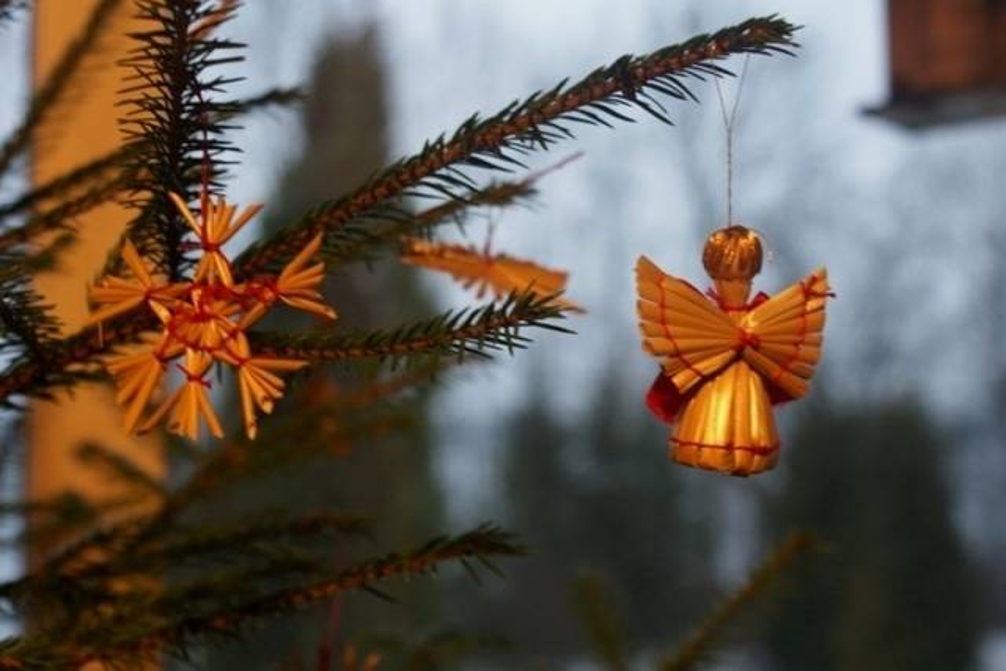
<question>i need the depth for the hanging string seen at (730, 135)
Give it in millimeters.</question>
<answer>Approximately 629 mm.</answer>
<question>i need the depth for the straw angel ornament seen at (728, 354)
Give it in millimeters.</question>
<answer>Approximately 620 mm.</answer>
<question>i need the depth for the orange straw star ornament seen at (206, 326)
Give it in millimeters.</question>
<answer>Approximately 571 mm.</answer>
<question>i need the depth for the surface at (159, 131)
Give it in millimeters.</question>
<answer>Approximately 573 mm.</answer>
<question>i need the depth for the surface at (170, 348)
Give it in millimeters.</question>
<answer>Approximately 571 mm.</answer>
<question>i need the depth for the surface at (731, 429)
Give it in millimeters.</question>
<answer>Approximately 612 mm.</answer>
